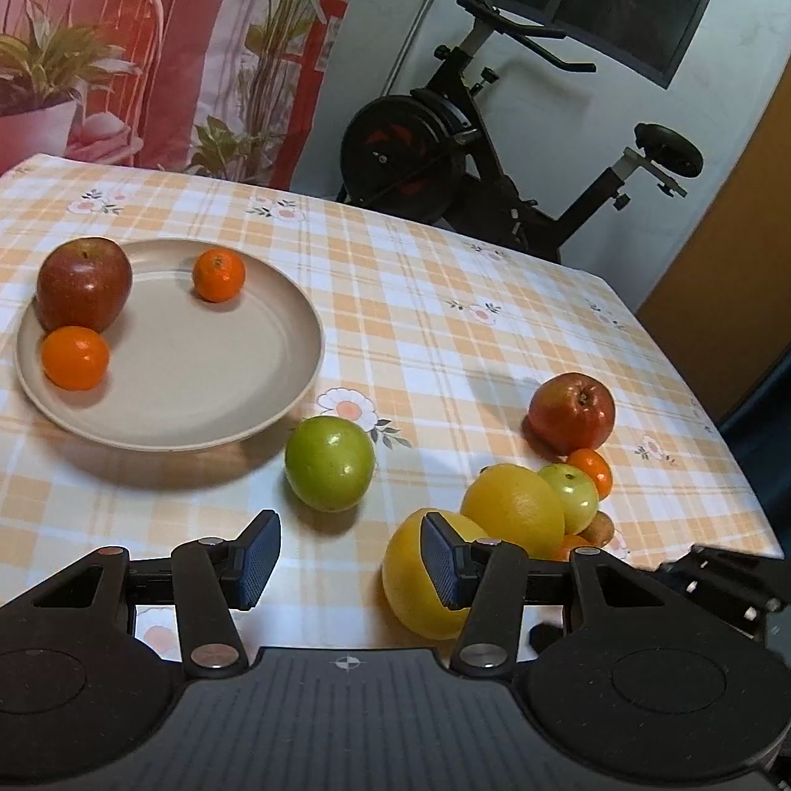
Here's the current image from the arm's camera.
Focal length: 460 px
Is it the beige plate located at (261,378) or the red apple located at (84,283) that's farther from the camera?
The beige plate is the more distant one.

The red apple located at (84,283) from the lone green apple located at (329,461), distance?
They're about 17cm apart.

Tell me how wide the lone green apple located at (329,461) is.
About 4cm, judging by the image.

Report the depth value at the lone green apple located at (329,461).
It's roughly 21cm from the lens.

